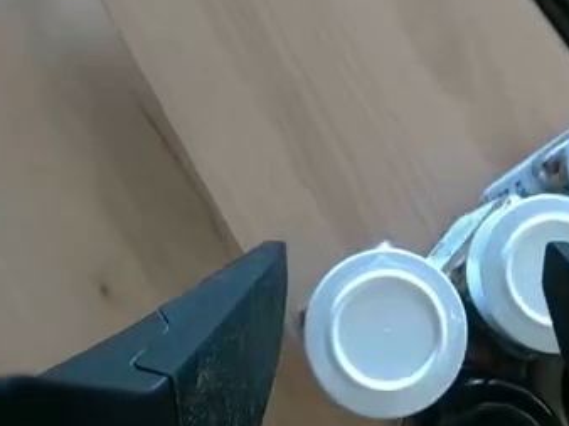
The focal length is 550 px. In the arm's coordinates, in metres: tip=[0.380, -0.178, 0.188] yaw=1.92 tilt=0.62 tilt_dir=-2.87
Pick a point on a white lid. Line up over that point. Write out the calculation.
White lid: at (384, 317)
Going straight down, the gripper lands at: (397, 276)
Offset right in the picture ≈ -0.003 m
Offset up in the picture ≈ -0.011 m
Picture right, in the arm's axes = (cos(yaw), sin(yaw)) = (cos(1.92), sin(1.92)) = (-0.342, 0.940)
Picture up, in the arm's axes = (-sin(yaw), cos(yaw)) = (-0.940, -0.342)
Move = offset right × picture right + offset up × picture up = -0.003 × (-0.342, 0.940) + (-0.011) × (-0.940, -0.342) = (0.011, 0.001) m
New position = tip + move = (0.380, -0.178) + (0.011, 0.001) = (0.391, -0.177) m
Distance to move = √(0.011² + 0.001²) = 0.011 m
Lined up before the move (within 0.02 m)? 0.011 < 0.02, so yes
